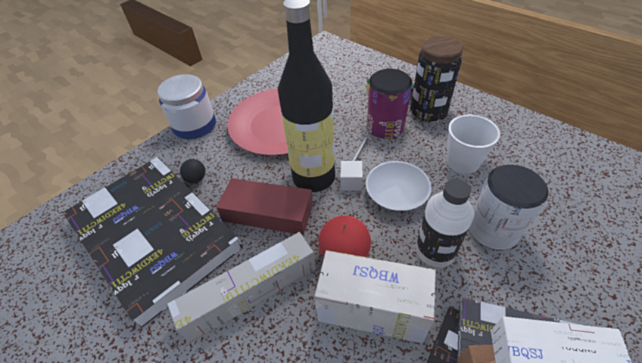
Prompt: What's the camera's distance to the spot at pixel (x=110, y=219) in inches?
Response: 22.7 in

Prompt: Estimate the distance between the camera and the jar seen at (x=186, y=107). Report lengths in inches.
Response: 26.4 in

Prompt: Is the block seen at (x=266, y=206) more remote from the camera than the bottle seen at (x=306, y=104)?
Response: Yes

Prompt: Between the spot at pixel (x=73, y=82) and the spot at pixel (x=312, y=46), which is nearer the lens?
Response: The spot at pixel (x=312, y=46)

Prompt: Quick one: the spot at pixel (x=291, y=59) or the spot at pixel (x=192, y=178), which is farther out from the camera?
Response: The spot at pixel (x=192, y=178)

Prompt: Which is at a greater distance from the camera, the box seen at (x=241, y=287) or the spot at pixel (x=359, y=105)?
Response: The spot at pixel (x=359, y=105)

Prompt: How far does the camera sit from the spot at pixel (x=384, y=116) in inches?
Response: 26.0 in

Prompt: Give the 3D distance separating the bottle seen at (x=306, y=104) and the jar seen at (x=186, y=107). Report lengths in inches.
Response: 11.5 in

